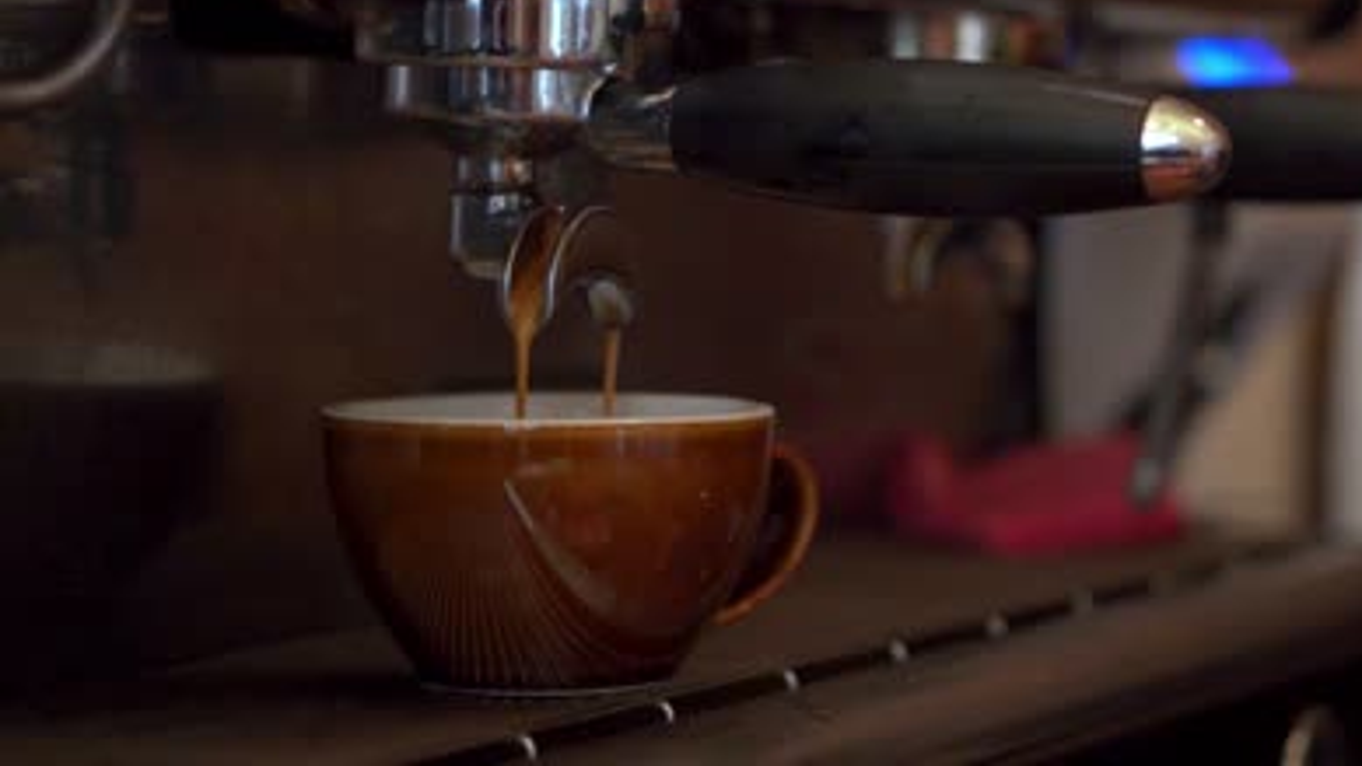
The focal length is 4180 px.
What distance separates the cup handle at (793, 540) from the camera (mm)?
=> 980
quick q: the orange ceramic cup under 1300mm from the cam? True or false?
=> true
Tell me the distance from the camera to the black portafilter handle at (922, 138). [mm]
=> 858
Who's closer to the camera, the point at (1006, 92) or the point at (1216, 362)?
=> point at (1006, 92)
What is the depth value of the point at (765, 106) (mm)?
=> 865
Tell me how far into the scene the point at (1017, 362) sits, measured from the camera. [mm]
=> 1325
Can you estimate how far the cup handle at (793, 540) is from the orange ceramic cup at (565, 529) (mm)?
=> 98
